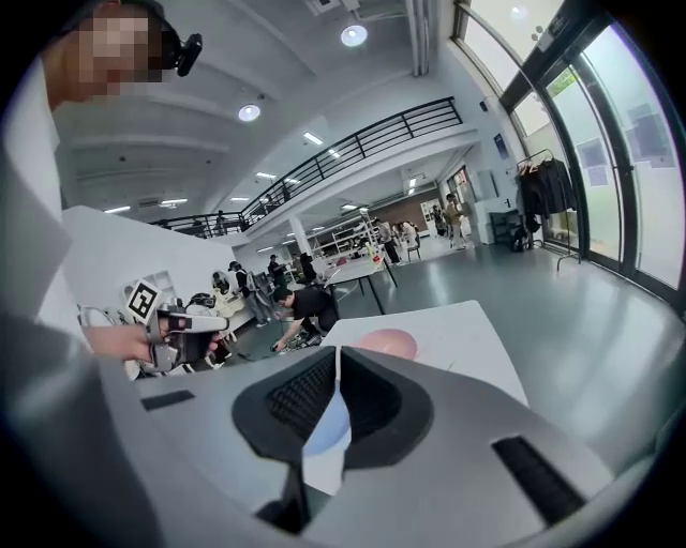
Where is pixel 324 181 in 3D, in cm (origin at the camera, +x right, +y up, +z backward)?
(-45.1, 232.9, -396.0)

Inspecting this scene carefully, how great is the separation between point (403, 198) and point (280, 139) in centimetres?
463.9

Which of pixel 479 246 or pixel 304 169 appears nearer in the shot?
pixel 479 246

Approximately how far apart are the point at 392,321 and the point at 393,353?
20.4cm

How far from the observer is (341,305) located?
306.5cm

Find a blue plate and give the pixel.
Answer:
(326, 425)

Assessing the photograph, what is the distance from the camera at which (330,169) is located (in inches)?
158.73

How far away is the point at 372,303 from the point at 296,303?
1.307 meters

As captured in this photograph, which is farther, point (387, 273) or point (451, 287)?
point (387, 273)

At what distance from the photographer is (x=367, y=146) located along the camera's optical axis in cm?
355.8

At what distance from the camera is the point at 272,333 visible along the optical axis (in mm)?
2799

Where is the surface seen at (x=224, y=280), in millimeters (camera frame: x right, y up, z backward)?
(-2855, -290, -3451)

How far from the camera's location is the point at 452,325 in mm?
513

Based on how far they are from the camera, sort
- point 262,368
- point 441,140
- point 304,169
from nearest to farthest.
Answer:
point 262,368 → point 441,140 → point 304,169

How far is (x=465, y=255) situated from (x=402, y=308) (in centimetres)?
234.5

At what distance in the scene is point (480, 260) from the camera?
2.567m

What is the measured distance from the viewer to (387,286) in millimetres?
3214

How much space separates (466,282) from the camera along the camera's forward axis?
2.104m
